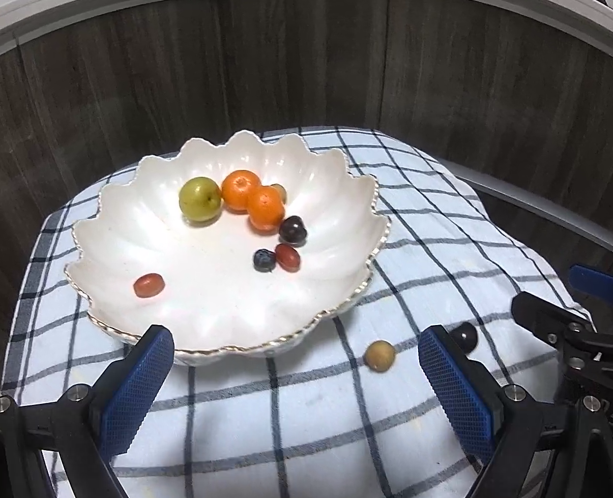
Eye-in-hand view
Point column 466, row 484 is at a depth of 14.7 centimetres.
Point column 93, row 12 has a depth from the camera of 30.6 centimetres.
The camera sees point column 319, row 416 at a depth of 19.5 centimetres.
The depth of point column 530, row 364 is 20.3 centimetres.
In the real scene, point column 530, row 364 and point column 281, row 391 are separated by 21.0 centimetres, point to point.
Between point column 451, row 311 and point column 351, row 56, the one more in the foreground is point column 451, row 311.
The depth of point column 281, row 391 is 21.0 centimetres.
